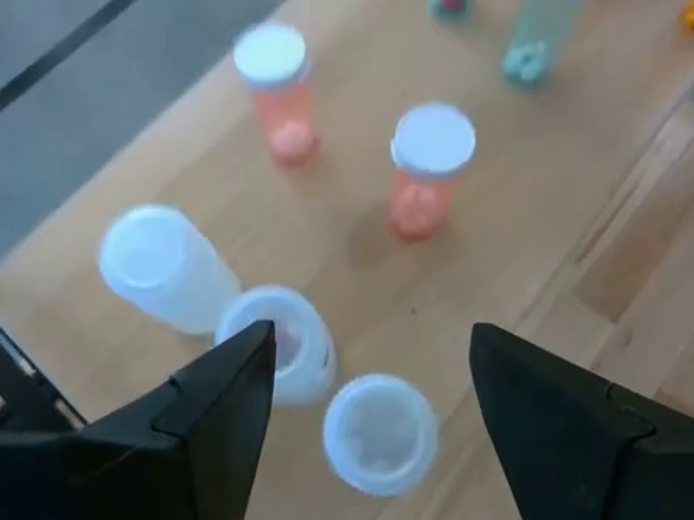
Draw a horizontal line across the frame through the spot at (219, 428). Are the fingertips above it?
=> Yes.
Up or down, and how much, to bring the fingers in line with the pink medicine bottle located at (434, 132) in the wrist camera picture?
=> Up by 4.4 cm.
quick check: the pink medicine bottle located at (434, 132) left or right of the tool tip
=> Right.
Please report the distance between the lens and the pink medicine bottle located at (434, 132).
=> 15.4 cm.
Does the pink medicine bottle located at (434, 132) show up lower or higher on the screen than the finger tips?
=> Higher.
